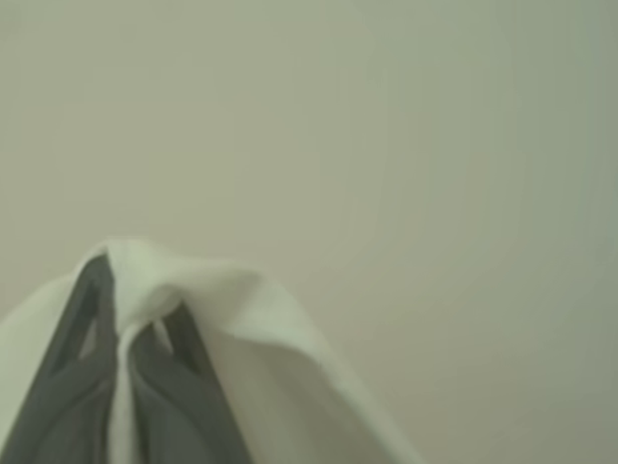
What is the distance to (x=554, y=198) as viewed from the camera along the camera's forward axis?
327 millimetres

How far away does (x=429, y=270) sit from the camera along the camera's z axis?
1.061 feet

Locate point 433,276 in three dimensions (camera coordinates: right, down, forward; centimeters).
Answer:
(5.5, 2.1, 32.3)

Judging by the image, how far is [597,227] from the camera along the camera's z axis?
1.069 feet

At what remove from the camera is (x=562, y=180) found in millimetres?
328

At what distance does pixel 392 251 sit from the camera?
32.4 cm

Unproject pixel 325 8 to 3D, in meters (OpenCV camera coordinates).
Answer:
(0.007, -0.115, 0.350)

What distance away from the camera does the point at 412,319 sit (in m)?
0.322

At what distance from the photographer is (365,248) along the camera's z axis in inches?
12.78

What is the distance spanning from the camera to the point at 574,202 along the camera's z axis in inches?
12.87

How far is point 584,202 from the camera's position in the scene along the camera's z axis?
32.7 cm
